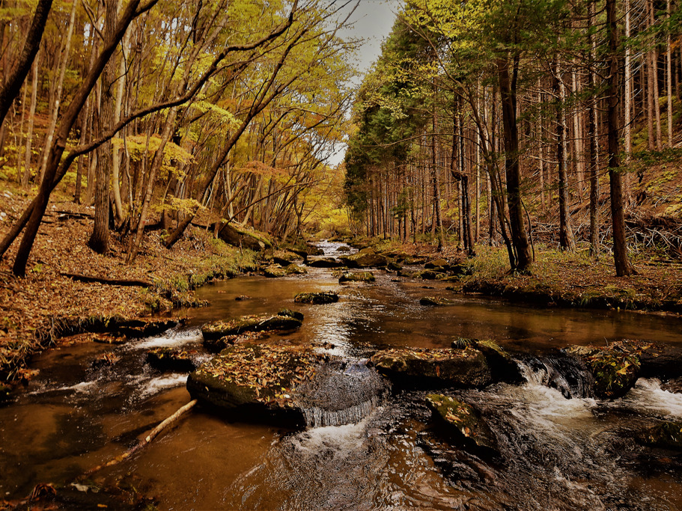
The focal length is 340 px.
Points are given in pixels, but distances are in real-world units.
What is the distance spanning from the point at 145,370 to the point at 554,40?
11.9 m

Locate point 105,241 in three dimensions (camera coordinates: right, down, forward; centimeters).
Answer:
(-784, -48, 1106)

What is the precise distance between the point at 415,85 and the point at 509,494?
20.4 metres

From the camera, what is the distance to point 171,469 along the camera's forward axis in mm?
3426

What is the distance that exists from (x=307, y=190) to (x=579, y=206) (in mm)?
19070

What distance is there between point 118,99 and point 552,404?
47.1 ft

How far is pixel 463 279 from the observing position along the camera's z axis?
13458 mm

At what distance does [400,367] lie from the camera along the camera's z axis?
212 inches

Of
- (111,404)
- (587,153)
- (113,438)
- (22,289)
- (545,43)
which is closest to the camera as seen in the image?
(113,438)

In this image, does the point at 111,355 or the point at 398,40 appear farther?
the point at 398,40

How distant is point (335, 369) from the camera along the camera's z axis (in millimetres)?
5460

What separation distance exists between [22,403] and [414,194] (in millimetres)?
27235

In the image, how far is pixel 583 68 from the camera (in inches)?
348

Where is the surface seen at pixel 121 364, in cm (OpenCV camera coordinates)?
(-385, 192, 582)

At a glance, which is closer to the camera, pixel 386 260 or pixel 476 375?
pixel 476 375

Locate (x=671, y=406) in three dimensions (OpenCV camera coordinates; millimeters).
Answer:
(4616, 2111, 4750)

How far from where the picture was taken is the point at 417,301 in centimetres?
1090

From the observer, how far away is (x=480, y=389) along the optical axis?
17.5 ft

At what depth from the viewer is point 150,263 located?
40.0 feet

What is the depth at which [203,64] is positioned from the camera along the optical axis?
12152 millimetres

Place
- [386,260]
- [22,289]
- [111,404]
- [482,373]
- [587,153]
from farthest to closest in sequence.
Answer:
[386,260] > [587,153] > [22,289] > [482,373] > [111,404]

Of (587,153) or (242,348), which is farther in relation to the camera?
(587,153)

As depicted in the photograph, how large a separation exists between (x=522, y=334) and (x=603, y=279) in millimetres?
4615
